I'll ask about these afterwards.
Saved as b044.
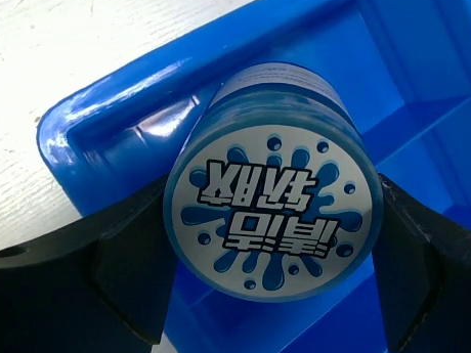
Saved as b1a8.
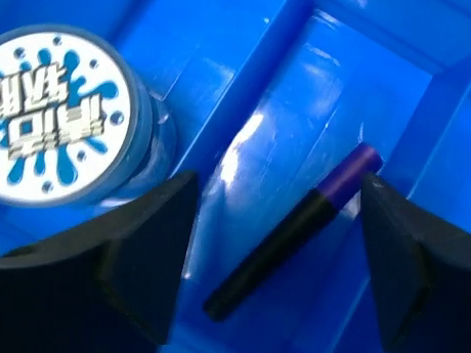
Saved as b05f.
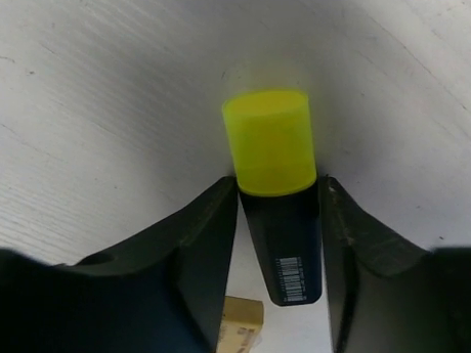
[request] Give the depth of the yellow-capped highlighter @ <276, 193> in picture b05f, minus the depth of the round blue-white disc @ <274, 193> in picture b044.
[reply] 2.3 centimeters
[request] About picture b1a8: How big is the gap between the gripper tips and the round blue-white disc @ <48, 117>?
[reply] 8.1 centimeters
